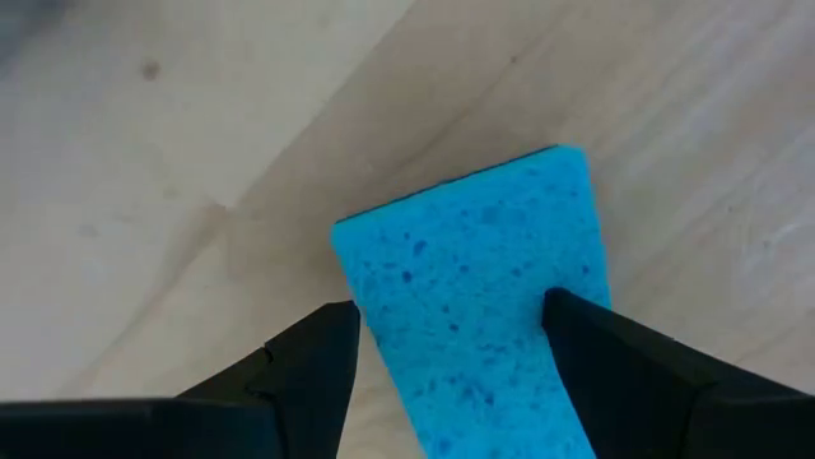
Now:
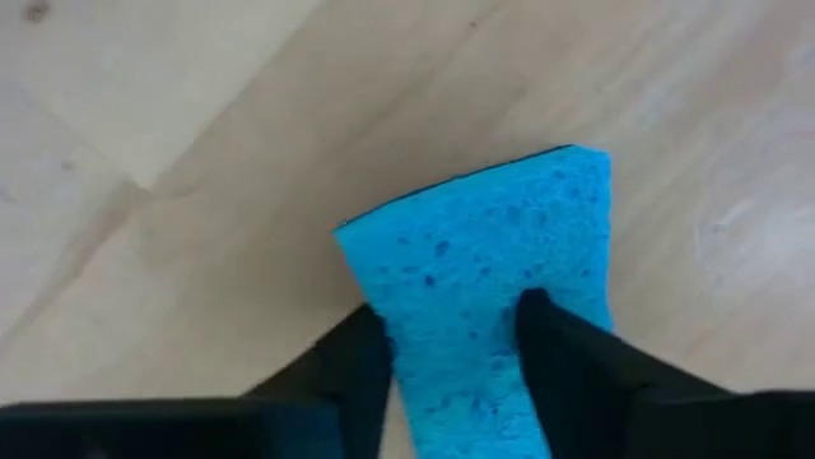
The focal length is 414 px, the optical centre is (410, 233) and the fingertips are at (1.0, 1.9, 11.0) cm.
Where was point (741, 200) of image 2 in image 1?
[793, 215]
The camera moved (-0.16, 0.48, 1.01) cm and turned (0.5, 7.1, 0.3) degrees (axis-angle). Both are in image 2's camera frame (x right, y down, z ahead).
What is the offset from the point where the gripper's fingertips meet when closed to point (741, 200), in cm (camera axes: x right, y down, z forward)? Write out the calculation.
Match in image 1: (793, 215)
Lens distortion: small
With the camera's turn undone = (793, 215) rotated by (-0.5, -7.1, -0.3) degrees = (707, 218)
Shift in x = 707 - 741 = -34 px
Pixels from centre = 707 - 410 = 297 px
Depth = (focal length * move right - pixels from centre * move ahead) / shift = (414 * (-0.16) - 297 * 1.01) / (-34) = (-66.24 - 299.97) / (-34) = -366.21 / (-34) = 10.8 cm
Right of the camera ~ 8.8 cm
Down from the camera ~ -0.9 cm
From the fingertips = (right, down, depth) - fingertips = (8.8, -0.9, 10.8) - (1.0, 1.9, 11.0) = (7.8, -2.8, -0.2) cm
Would the fingertips close on that exact spot? no
